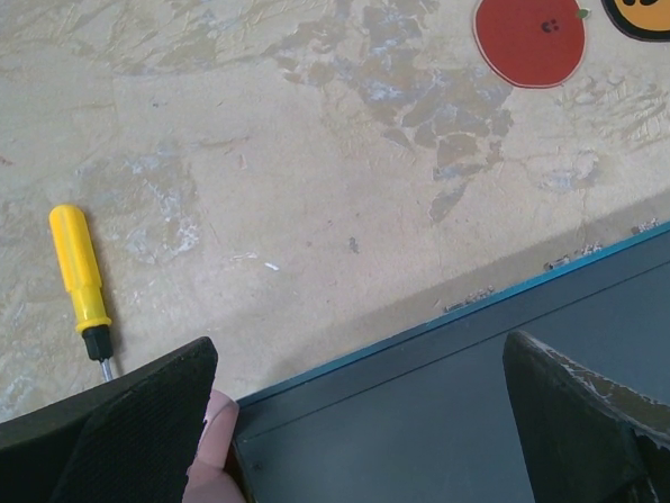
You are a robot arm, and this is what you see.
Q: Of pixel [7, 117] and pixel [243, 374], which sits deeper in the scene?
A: pixel [7, 117]
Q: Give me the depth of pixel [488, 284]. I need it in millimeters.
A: 294
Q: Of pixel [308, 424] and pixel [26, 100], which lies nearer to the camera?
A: pixel [308, 424]
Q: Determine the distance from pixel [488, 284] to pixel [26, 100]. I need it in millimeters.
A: 332
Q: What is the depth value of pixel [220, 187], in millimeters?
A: 325
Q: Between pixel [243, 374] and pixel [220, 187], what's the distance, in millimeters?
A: 120
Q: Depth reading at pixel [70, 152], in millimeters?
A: 340
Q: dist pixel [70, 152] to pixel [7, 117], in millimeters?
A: 52
